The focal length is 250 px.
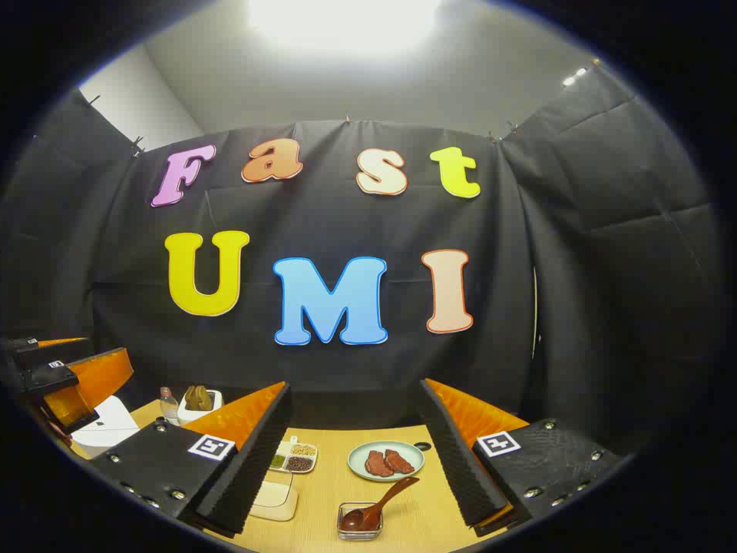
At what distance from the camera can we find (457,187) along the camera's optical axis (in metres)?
0.87

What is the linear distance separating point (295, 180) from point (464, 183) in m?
0.65

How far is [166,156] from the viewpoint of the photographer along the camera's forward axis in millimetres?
656

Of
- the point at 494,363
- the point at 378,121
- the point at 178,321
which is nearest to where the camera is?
the point at 178,321

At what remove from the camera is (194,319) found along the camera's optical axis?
25.80 inches

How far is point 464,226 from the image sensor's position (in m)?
0.84

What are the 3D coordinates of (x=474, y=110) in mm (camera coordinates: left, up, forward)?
(-800, 1374, 1282)

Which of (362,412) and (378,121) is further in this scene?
(378,121)

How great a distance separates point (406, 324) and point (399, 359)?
0.418 feet

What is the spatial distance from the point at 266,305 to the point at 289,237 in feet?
0.83

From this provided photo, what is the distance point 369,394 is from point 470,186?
37.46 inches

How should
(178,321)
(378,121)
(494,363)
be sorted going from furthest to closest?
(378,121) > (494,363) > (178,321)

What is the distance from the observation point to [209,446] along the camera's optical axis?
0.05 m

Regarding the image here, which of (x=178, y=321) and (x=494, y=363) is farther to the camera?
(x=494, y=363)

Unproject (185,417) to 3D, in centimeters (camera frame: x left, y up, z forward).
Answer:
(45.7, -40.6, 38.9)

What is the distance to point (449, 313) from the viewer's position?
77.5cm

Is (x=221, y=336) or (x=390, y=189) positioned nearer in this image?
(x=221, y=336)

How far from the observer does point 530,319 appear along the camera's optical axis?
74.8 cm

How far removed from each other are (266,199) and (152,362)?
81.0 cm

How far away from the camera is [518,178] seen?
83.8cm

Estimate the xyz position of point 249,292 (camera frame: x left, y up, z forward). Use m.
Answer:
(0.369, -0.055, 0.703)

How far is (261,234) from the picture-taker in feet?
2.41

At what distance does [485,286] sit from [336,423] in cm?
73.9
